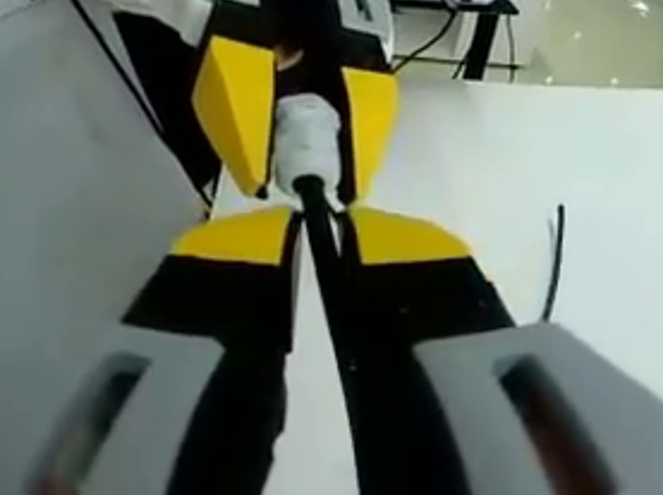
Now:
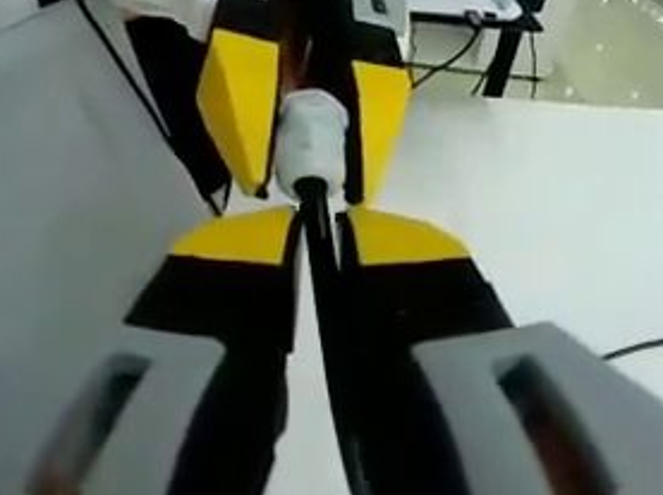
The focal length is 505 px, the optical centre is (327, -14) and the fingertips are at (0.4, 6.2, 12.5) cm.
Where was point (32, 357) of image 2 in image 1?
[34, 348]
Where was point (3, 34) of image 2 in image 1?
out of view
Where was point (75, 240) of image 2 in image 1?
[71, 230]
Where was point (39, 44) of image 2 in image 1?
[31, 35]
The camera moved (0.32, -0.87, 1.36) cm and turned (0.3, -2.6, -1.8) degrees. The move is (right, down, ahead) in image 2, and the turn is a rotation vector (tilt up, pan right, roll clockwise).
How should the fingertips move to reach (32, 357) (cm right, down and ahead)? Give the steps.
Match in image 1: (34, 348)
Lens distortion: too large to triangulate
Estimated depth: about 19.4 cm
Right of the camera: about -17.1 cm
Down from the camera: about 21.5 cm
From the fingertips = (right, down, depth) - fingertips = (-17.1, 21.5, 19.4) - (0.4, 6.2, 12.5) = (-17.5, 15.3, 6.9) cm
Would the fingertips close on that exact spot? no
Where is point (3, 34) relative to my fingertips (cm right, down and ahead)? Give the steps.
Match in image 1: out of view, so can't triangulate
Estimated depth: about 25.2 cm
Right of the camera: about -19.1 cm
Down from the camera: about 2.8 cm
From the fingertips = (right, down, depth) - fingertips = (-19.1, 2.8, 25.2) - (0.4, 6.2, 12.5) = (-19.5, -3.4, 12.7) cm
Would the fingertips close on that exact spot? no
